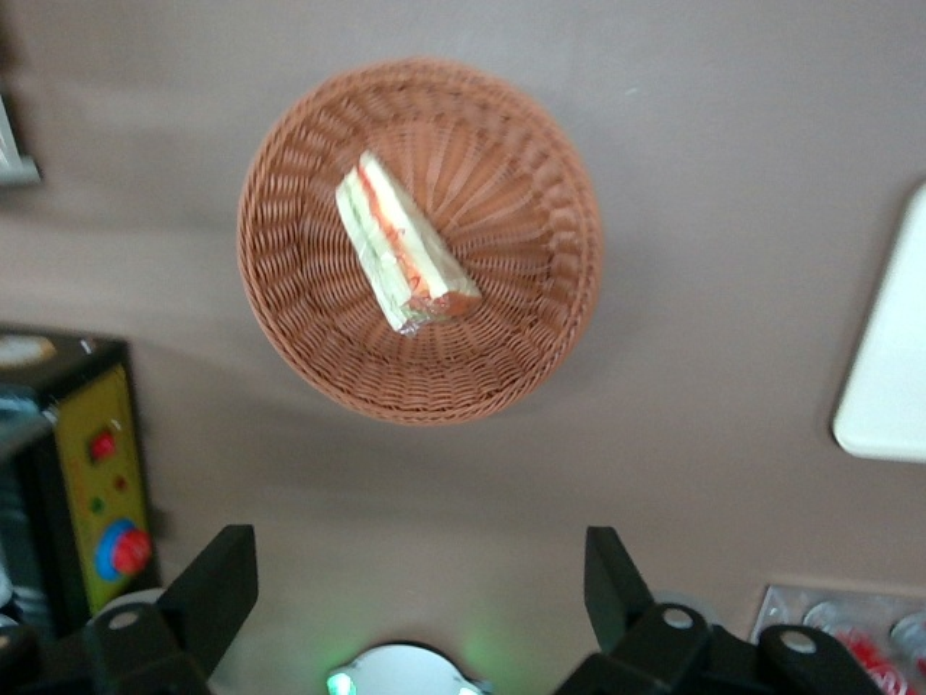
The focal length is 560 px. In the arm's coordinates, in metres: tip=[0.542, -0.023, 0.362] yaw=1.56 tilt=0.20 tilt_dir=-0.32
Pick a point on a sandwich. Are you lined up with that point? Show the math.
Sandwich: at (402, 261)
Spot straight below the gripper: (473, 285)
Error right in the image ≈ -0.047 m
Error up in the image ≈ 0.029 m
Image right, in the arm's axes = (cos(yaw), sin(yaw)) = (cos(1.56), sin(1.56)) = (0.011, 1.000)
Image up, in the arm's axes = (-sin(yaw), cos(yaw)) = (-1.000, 0.011)
Move = error right * image right + error up * image up = -0.047 * (0.011, 1.000) + 0.029 * (-1.000, 0.011) = (-0.030, -0.047) m
Goal = tip + move = (0.542, -0.023) + (-0.030, -0.047) = (0.512, -0.070) m
Length of the move = sqrt((-0.030)^2 + (-0.047)^2) = 0.056 m
Lined up (within 0.02 m)? 0.056 >= 0.02, so no
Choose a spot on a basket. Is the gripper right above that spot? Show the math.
Basket: at (507, 349)
Spot straight below the gripper: (473, 285)
Error right in the image ≈ 0.030 m
Error up in the image ≈ -0.069 m
Image right, in the arm's axes = (cos(yaw), sin(yaw)) = (cos(1.56), sin(1.56)) = (0.011, 1.000)
Image up, in the arm's axes = (-sin(yaw), cos(yaw)) = (-1.000, 0.011)
Move = error right * image right + error up * image up = 0.030 * (0.011, 1.000) + (-0.069) * (-1.000, 0.011) = (0.069, 0.029) m
Goal = tip + move = (0.542, -0.023) + (0.069, 0.029) = (0.611, 0.006) m
Length of the move = sqrt(0.069^2 + 0.029^2) = 0.075 m
Lined up (within 0.02 m)? 0.075 >= 0.02, so no
